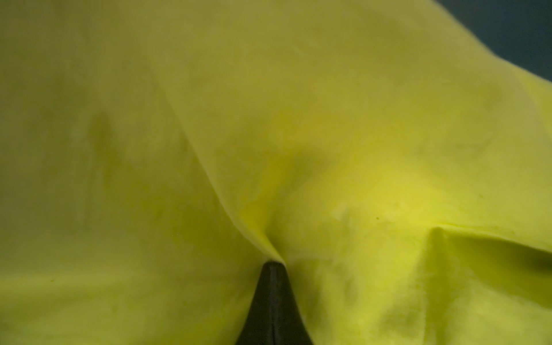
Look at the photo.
[request] What's the z-distance of point [281, 328] from the camera?
[reply] Approximately 6.1 cm.
[request] How far does the camera sit from point [470, 278]?
[reply] Maybe 8.8 cm.
[request] Depth to point [461, 26], please.
[reply] Depth: 9.4 cm.
[request] Estimate the distance that separates point [470, 278] and point [136, 158].
[reply] Roughly 16.2 cm.
[request] What's the depth of point [112, 264] in this frame?
[reply] 8.8 cm or so.
